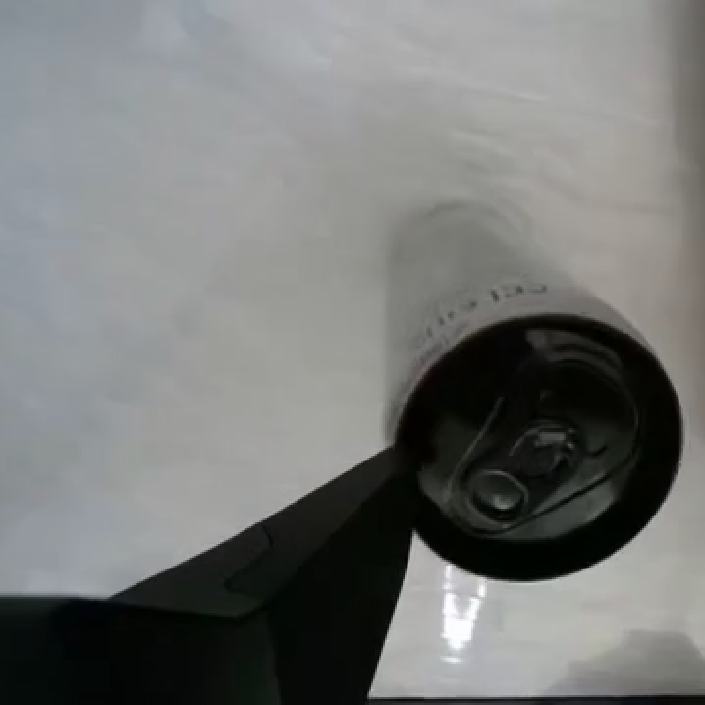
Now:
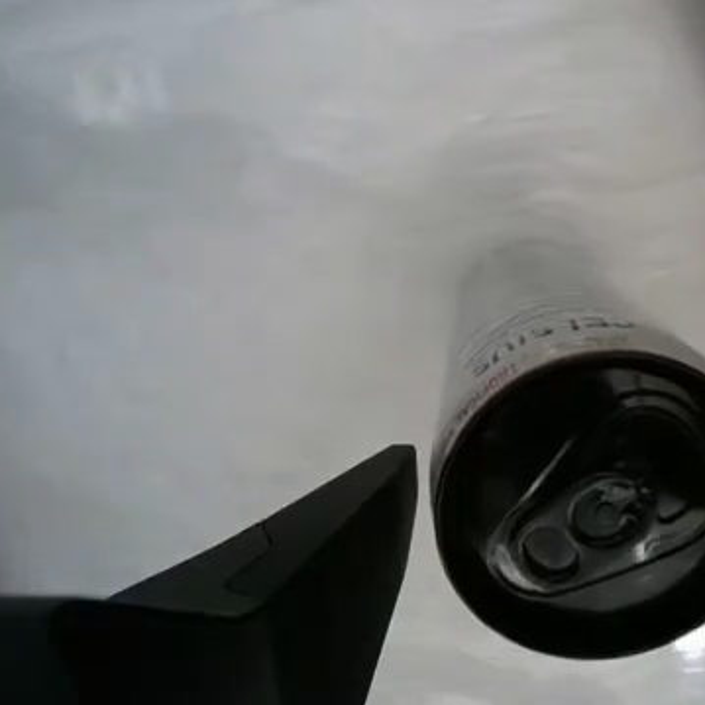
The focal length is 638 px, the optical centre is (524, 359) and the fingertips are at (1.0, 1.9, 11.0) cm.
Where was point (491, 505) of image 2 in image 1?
[444, 453]
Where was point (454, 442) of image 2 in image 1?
[412, 391]
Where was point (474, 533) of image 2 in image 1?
[429, 482]
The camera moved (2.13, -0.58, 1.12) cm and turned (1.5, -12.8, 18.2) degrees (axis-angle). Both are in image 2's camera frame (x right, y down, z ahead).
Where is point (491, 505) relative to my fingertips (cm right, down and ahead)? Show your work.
Match in image 1: (444, 453)
Lens distortion: small
With the camera's turn undone = (444, 453) rotated by (-1.5, 12.8, -18.2) degrees = (621, 468)
Parallax in x = 621 - 491 = 130 px
Pixels from centre = 621 - 524 = 97 px
Depth = (focal length * move right - pixels from centre * move ahead) / parallax = (638 * 2.13 - 97 * 1.12) / 130 = (1358.94 - 108.64) / 130 = 1250.3 / 130 = 9.6 cm
Right of the camera = (x - centre x) * depth / focal length = (491 - 524) * 9.6 / 638 = -0.5 cm
Down from the camera = (y - centre y) * depth / focal length = (505 - 359) * 9.6 / 638 = 2.2 cm
Offset = (right, down, depth) - fingertips = (-0.5, 2.2, 9.6) - (1.0, 1.9, 11.0) = (-1.5, 0.3, -1.4) cm
Is that point where the fingertips would close? yes
